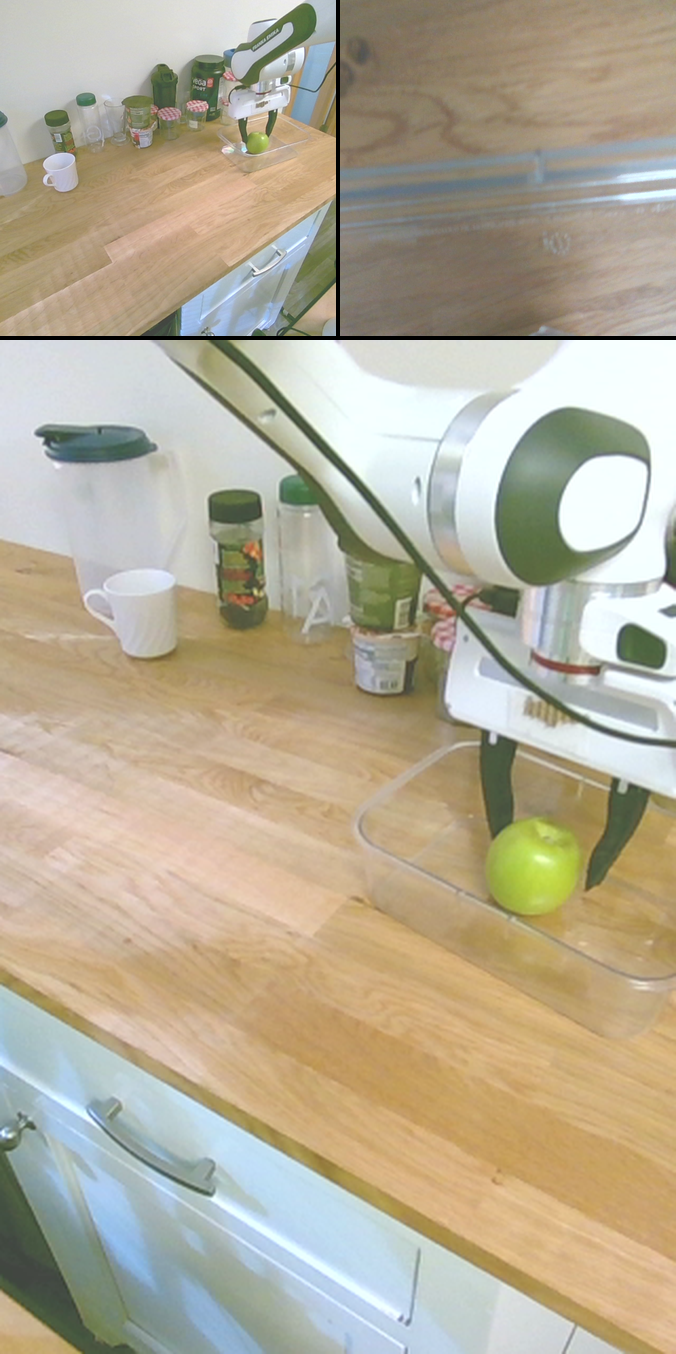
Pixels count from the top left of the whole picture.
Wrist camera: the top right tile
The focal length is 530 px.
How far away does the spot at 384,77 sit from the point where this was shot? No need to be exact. 20 centimeters
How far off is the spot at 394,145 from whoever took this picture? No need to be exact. 20 centimeters
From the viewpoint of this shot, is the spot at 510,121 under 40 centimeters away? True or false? true
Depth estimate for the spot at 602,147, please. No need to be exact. 21 centimeters
